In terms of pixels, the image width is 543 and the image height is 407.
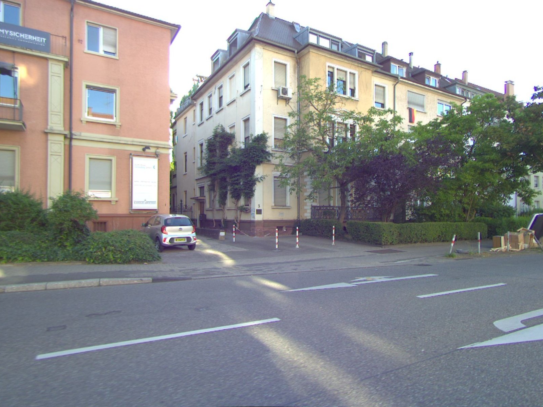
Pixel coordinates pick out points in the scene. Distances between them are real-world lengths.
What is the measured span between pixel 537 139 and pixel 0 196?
23.9 metres

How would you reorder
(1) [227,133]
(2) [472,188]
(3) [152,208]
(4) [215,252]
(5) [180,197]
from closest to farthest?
(4) [215,252], (3) [152,208], (2) [472,188], (1) [227,133], (5) [180,197]

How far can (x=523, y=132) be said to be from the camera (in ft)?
59.9

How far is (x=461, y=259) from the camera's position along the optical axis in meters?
12.0

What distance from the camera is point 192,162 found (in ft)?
103

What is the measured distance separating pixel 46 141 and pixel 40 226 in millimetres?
4675

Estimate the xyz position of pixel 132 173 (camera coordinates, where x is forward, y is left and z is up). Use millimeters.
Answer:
(16831, 7099, 1461)

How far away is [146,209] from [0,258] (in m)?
8.17

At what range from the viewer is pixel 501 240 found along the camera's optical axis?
55.3ft

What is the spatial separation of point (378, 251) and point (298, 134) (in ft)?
25.9

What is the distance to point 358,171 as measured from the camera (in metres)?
16.5

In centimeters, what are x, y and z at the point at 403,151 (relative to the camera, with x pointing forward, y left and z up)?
(1635, -632, 240)

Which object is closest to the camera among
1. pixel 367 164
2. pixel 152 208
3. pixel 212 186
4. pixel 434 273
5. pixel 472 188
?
pixel 434 273

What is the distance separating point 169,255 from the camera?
11931 millimetres

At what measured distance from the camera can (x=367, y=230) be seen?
1660cm

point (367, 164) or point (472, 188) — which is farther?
point (472, 188)

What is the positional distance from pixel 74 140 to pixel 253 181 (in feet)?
32.3

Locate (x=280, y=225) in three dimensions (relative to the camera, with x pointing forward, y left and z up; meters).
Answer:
(22.04, -0.58, -1.40)

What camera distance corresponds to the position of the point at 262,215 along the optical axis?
69.6 feet

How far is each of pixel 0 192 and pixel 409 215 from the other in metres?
23.6

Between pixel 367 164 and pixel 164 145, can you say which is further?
pixel 164 145

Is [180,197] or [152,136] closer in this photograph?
[152,136]

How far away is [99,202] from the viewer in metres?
16.2
